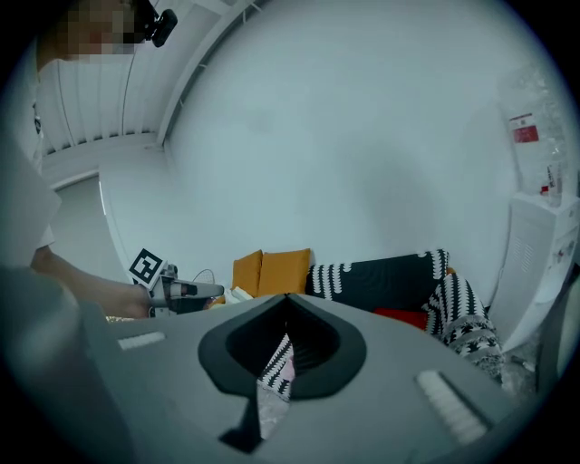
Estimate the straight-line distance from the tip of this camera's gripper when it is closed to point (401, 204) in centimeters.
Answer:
84.4

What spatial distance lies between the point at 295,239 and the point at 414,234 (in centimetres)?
80.0

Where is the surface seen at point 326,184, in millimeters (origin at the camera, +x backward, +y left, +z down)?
(-816, -236, -288)

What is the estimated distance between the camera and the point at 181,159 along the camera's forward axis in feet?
5.12

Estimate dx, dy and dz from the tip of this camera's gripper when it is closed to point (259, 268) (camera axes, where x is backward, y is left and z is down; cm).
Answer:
(-111.6, 26.5, 30.1)

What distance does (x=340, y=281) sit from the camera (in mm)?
880

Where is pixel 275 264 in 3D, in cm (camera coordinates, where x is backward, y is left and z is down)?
(-109.2, 11.4, 27.6)

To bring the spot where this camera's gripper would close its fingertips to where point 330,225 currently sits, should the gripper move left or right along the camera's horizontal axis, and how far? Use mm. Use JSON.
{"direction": "right", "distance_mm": 281}

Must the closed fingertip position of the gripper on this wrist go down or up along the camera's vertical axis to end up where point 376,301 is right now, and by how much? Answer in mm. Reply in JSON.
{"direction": "down", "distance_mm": 405}

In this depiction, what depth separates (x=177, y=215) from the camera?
72.83 inches

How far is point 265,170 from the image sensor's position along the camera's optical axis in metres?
0.99

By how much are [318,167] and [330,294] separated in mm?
882

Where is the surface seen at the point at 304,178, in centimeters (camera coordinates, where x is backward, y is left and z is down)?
(-87.1, -10.5, -34.1)

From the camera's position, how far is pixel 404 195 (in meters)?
0.61

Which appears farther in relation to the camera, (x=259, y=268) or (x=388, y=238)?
(x=259, y=268)

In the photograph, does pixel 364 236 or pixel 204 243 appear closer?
pixel 364 236

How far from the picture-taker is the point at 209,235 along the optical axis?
166.3 cm

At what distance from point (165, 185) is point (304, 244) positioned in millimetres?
2419

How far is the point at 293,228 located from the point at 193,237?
1.82 metres

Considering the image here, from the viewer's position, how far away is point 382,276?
723 mm

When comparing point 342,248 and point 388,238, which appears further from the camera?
point 342,248

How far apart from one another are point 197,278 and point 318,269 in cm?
189.9

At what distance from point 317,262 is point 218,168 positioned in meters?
1.29

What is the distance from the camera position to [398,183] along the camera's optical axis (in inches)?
23.97

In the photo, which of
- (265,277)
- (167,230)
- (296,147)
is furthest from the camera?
(167,230)

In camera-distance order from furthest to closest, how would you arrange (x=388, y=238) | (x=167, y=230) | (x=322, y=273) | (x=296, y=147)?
(x=167, y=230), (x=322, y=273), (x=296, y=147), (x=388, y=238)

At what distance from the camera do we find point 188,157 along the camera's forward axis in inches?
57.25
